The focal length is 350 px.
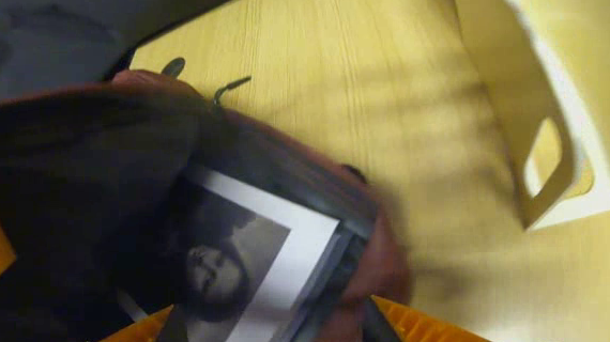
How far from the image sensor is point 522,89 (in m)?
0.159

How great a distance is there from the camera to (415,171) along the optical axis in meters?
0.284

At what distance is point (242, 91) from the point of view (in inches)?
16.45

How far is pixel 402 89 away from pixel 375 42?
83mm

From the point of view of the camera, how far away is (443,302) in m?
0.231

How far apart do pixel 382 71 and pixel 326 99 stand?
0.069 metres

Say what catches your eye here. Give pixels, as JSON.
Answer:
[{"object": "cream bookshelf", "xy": [598, 52]}, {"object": "book", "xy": [256, 275]}]

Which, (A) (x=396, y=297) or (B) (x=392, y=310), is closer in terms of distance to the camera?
(B) (x=392, y=310)

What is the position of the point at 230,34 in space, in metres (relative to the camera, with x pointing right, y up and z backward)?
(-0.107, 0.234, -0.476)

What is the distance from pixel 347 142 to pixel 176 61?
343mm

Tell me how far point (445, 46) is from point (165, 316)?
1.146 ft

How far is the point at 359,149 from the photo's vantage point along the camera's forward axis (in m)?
0.317

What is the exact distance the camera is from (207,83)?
0.455 meters

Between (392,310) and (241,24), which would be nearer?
(392,310)

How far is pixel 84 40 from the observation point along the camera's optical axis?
1.628ft

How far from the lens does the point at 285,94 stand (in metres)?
0.384

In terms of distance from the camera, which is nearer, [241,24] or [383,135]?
[383,135]

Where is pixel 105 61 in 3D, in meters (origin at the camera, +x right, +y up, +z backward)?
(-0.377, 0.242, -0.552)
